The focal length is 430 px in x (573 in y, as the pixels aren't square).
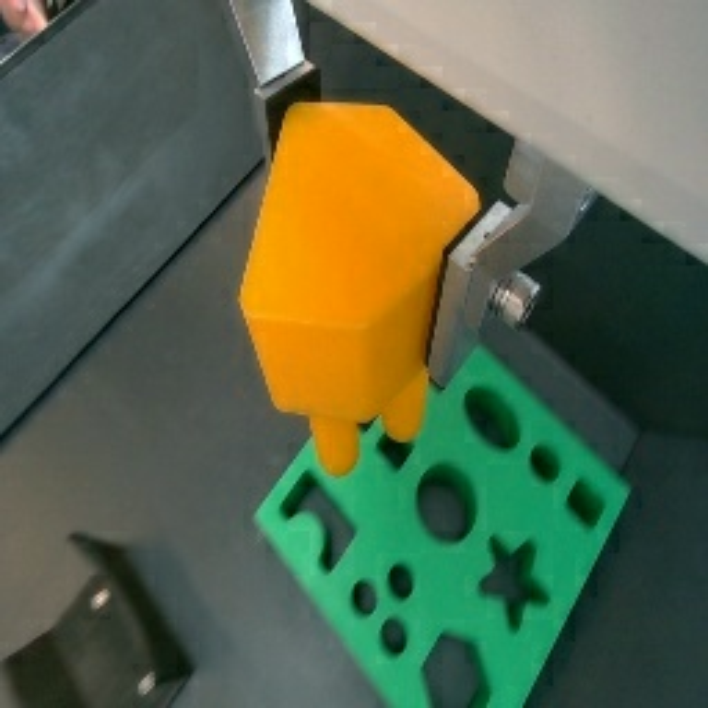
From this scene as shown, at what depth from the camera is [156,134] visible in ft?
1.66

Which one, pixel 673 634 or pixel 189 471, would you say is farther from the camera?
pixel 189 471

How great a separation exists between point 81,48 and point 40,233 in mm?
157

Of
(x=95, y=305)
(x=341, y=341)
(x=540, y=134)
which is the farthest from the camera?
(x=95, y=305)

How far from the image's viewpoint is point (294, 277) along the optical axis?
0.358ft

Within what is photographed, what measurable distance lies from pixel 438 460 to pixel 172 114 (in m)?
0.42

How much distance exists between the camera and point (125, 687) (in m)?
0.38

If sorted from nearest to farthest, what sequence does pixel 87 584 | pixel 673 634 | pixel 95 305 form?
pixel 673 634 → pixel 87 584 → pixel 95 305

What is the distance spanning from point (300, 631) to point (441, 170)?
357mm

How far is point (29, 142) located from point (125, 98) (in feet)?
0.34

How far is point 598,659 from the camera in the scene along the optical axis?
0.34 meters

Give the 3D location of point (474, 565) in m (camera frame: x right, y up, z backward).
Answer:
(0.106, -0.131, -0.354)

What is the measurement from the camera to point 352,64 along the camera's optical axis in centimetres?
47.7

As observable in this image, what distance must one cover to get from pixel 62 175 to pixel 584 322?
1.821 ft

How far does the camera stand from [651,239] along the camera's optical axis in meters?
0.33

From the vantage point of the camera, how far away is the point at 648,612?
331 millimetres

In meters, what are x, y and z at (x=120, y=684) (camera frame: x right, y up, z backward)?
(-0.200, -0.220, -0.379)

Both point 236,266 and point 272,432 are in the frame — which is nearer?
point 272,432

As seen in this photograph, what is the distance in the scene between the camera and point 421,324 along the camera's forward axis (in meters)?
0.12

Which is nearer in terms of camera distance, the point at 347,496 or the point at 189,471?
the point at 347,496

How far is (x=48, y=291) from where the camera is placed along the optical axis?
1.533ft

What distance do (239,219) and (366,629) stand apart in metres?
0.38

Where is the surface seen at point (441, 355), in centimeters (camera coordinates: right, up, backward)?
(2.8, 0.0, -12.7)
